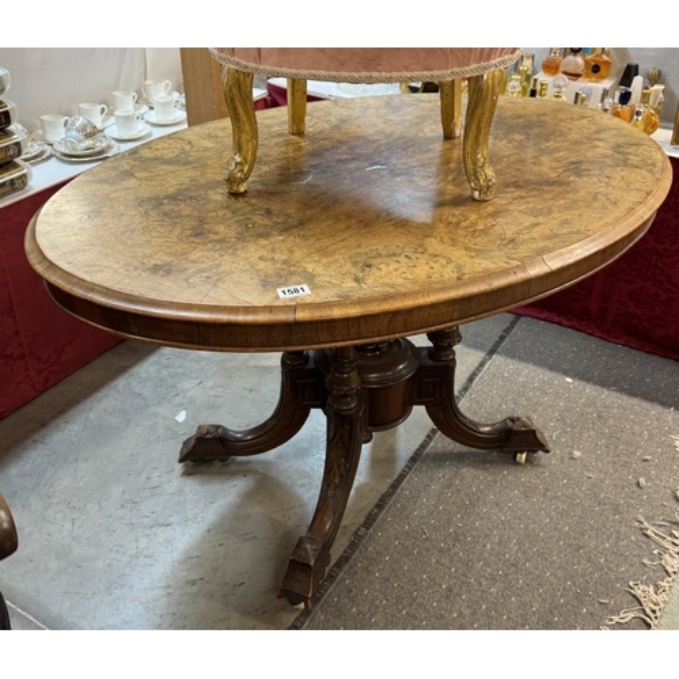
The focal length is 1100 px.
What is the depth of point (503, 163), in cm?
208.1
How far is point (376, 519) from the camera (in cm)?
233.7
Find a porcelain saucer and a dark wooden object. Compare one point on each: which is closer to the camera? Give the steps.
Porcelain saucer: pixel (90, 158), depth ≈ 274.6 cm
Dark wooden object: pixel (346, 258), depth ≈ 183.0 cm
Depths: 183.0 < 274.6
Answer: dark wooden object
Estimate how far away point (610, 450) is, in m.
2.496
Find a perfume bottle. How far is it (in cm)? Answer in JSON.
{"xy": [645, 114], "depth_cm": 271.1}
